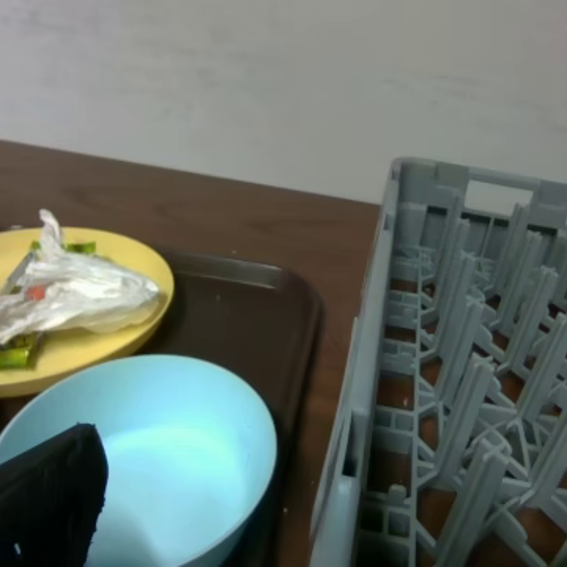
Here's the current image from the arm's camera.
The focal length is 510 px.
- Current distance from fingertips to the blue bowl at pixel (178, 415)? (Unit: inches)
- 8 inches
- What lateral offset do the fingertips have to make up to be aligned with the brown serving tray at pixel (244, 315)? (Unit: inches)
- left: 3 inches
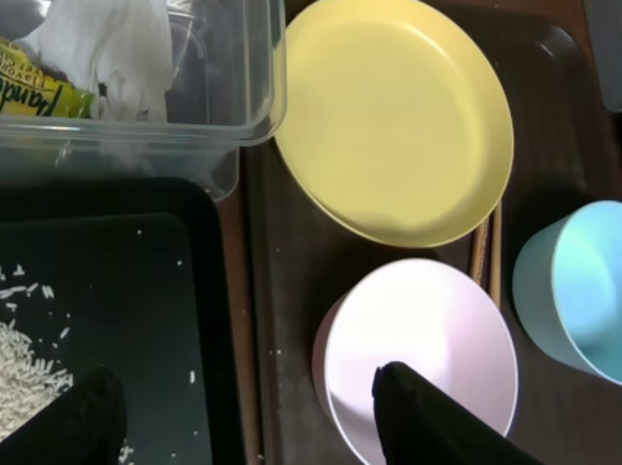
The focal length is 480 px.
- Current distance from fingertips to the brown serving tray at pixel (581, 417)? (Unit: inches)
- 14 inches
